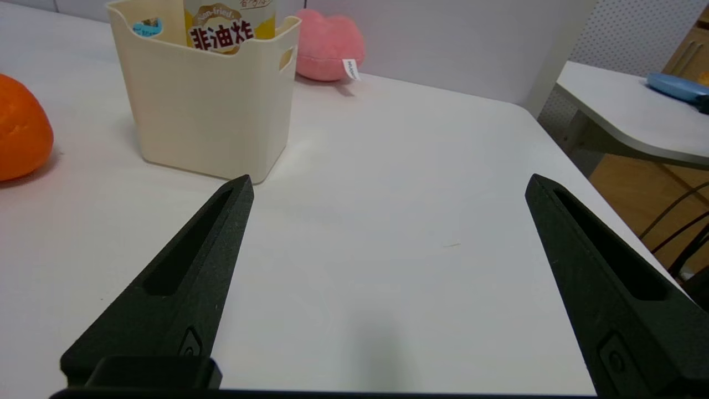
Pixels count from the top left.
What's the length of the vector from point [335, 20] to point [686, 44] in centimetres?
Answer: 303.1
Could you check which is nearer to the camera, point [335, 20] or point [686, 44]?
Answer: point [335, 20]
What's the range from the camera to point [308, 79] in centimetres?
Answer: 54.9
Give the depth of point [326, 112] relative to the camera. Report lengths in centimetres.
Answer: 46.6
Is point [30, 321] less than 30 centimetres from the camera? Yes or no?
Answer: Yes
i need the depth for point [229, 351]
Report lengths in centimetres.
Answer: 19.4
